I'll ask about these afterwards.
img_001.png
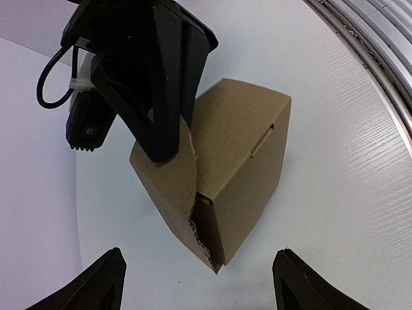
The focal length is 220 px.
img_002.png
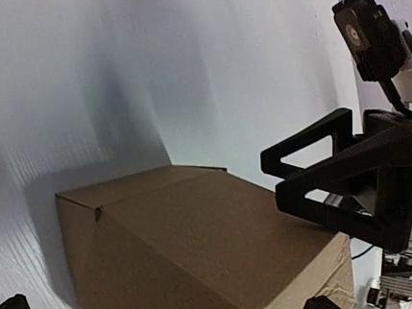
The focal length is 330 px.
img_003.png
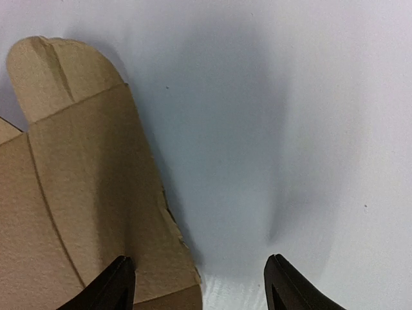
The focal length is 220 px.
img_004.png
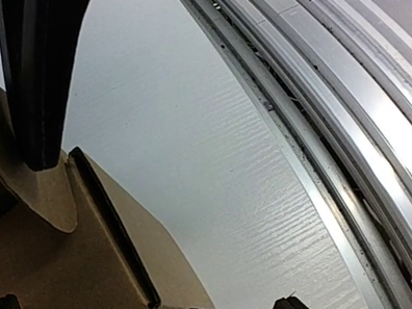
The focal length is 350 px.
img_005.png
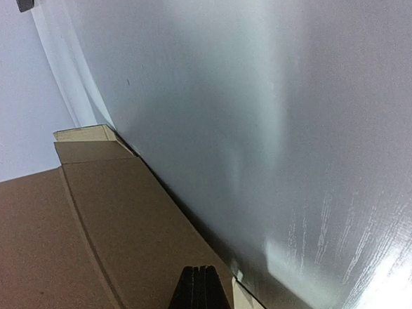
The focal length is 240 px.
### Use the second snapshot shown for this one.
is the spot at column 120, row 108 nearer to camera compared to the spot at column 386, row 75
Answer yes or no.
no

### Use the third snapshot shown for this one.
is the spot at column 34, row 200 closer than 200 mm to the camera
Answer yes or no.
yes

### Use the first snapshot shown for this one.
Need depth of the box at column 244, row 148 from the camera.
115 mm

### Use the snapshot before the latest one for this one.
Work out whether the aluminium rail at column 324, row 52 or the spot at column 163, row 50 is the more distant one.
the spot at column 163, row 50

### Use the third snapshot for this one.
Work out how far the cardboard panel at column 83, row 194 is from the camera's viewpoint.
97 mm

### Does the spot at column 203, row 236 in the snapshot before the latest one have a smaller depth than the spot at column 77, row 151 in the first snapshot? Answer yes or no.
yes

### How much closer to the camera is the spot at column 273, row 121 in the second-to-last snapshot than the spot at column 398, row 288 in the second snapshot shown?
2171 mm

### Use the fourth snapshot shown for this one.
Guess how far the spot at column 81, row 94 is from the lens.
257 mm

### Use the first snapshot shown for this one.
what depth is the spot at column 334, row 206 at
193 mm

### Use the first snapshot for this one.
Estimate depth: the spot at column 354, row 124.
195 mm

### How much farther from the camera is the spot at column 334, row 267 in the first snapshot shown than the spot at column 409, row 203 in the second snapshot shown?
28 mm

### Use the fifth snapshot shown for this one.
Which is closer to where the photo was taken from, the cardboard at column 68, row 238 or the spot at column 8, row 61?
the cardboard at column 68, row 238

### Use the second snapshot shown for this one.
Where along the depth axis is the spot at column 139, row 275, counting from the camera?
159 mm

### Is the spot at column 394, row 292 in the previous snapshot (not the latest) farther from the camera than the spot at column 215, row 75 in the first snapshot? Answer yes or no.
no

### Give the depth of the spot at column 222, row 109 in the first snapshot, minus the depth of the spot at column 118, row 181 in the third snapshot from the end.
39 mm

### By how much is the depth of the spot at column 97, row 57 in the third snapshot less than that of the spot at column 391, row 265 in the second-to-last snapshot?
82 mm

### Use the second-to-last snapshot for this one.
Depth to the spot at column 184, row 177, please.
214 mm

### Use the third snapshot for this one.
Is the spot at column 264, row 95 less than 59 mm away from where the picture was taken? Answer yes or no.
no

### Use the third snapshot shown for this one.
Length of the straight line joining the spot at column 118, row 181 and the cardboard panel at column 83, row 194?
20 mm

